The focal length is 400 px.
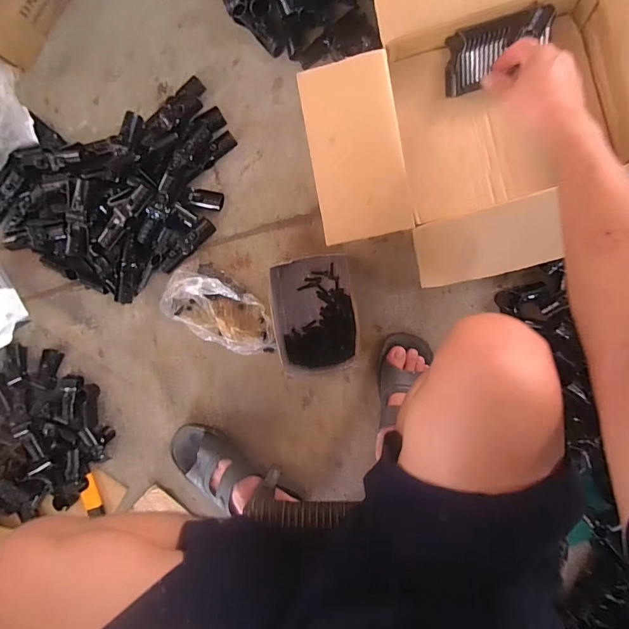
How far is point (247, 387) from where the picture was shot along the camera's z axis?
773 mm

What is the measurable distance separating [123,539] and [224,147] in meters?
0.62

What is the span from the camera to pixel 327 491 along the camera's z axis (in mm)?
781

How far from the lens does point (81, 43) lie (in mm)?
750

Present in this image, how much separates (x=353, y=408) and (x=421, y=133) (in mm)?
495

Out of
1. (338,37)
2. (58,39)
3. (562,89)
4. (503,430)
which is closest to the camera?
(503,430)

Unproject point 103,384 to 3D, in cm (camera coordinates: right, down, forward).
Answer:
(-42.4, 14.1, 79.6)

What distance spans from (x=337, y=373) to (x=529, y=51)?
55.0 cm

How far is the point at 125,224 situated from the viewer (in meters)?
0.69

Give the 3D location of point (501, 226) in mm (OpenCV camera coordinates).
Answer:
(279, -132, 589)

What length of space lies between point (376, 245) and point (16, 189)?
67.1 centimetres

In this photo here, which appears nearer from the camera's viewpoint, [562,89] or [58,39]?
[562,89]

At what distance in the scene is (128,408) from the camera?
2.604ft

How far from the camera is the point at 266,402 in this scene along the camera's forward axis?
2.552 ft

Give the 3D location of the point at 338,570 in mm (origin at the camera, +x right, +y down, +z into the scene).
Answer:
(29, 307, 475)

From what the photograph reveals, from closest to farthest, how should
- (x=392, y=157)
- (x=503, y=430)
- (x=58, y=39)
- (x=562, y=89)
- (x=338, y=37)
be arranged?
(x=503, y=430) < (x=562, y=89) < (x=392, y=157) < (x=338, y=37) < (x=58, y=39)

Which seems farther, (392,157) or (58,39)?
(58,39)

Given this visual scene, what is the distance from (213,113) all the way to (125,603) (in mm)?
735

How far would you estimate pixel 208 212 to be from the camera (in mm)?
736

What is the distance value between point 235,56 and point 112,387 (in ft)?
2.21

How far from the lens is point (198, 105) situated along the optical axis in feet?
2.30

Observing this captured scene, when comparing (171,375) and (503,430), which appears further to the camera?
(171,375)

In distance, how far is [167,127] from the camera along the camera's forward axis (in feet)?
2.29
